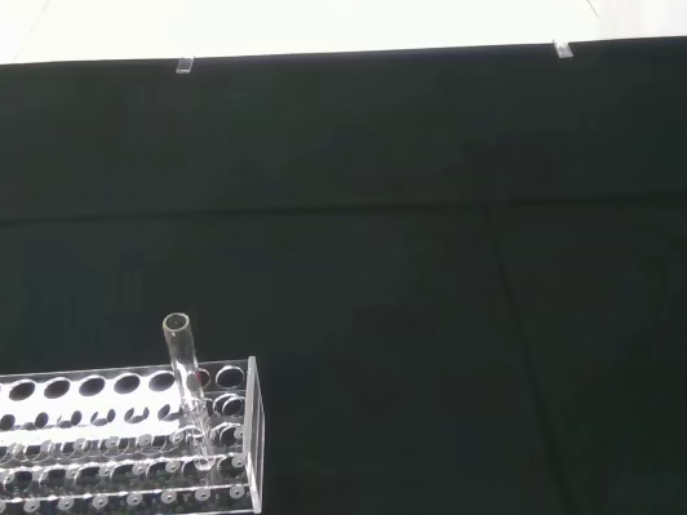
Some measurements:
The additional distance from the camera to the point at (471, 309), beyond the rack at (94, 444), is 14.4 cm.
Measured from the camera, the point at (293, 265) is 73.7 cm away.
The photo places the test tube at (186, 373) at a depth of 51.5 cm.
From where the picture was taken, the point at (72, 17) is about 245.6 cm away.
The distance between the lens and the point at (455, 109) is 93.4 cm.
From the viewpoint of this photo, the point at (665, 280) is 71.1 cm away.
